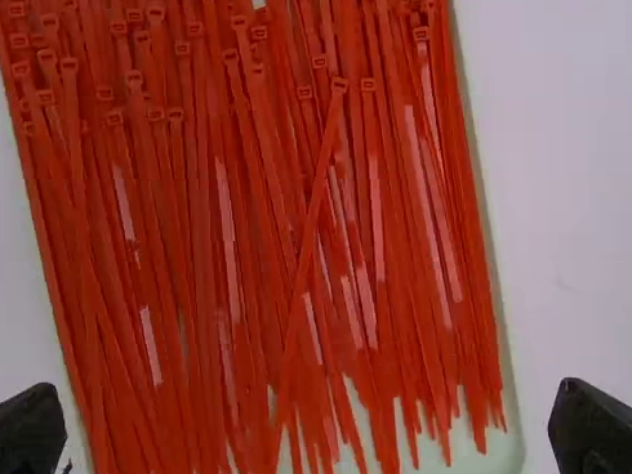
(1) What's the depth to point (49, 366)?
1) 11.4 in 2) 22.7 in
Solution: 1
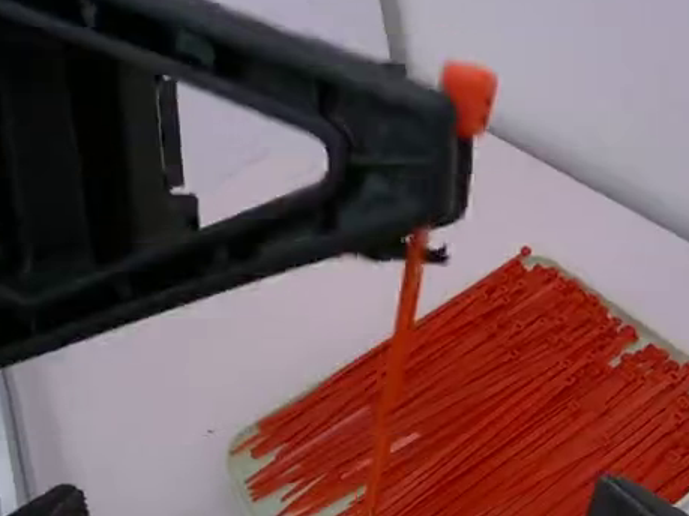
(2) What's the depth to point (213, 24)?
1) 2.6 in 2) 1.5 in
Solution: 1
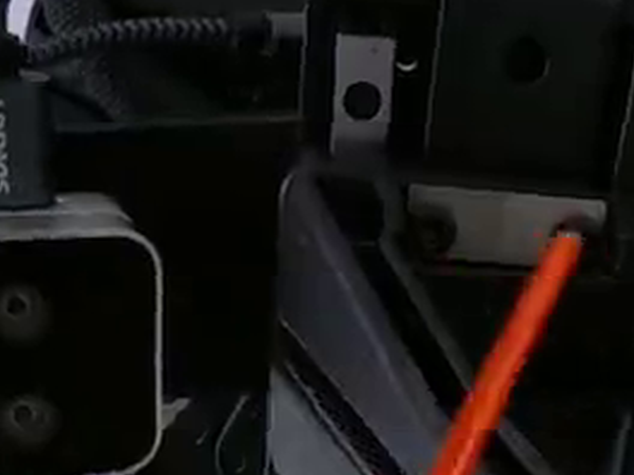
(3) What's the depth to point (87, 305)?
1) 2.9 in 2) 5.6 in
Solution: 2
